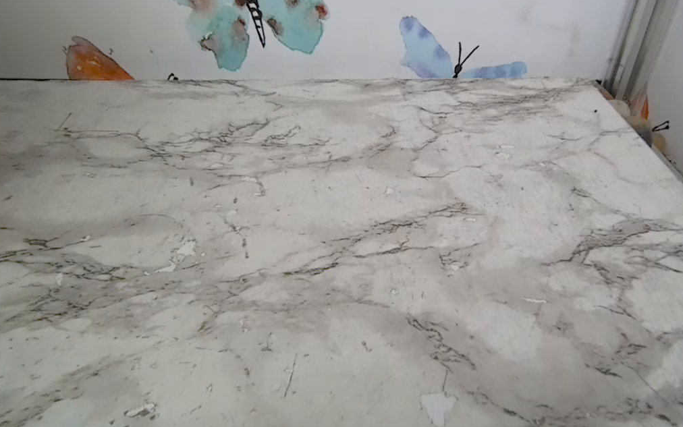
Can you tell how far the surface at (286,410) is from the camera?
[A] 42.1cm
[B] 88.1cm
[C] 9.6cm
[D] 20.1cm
[D]
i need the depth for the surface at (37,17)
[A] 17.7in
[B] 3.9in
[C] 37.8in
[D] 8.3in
[A]
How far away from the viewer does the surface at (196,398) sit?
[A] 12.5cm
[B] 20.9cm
[B]
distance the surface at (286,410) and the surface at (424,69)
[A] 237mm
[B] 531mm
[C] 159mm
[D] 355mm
[D]
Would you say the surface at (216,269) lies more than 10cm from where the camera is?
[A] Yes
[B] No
[A]
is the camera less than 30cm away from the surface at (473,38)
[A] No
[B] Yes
[A]
